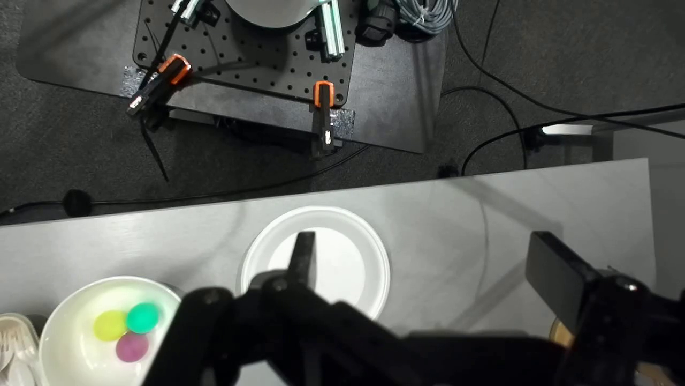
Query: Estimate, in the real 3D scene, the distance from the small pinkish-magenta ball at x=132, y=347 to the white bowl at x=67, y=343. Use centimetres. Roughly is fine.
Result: Straight line: 8 cm.
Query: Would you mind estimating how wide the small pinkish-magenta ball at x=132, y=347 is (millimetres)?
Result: It measures about 39 mm.
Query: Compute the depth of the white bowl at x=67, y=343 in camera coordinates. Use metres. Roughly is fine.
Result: 0.49 m.
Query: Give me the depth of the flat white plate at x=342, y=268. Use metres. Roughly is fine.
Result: 0.61 m.
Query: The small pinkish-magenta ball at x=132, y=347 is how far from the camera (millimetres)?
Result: The depth is 511 mm.
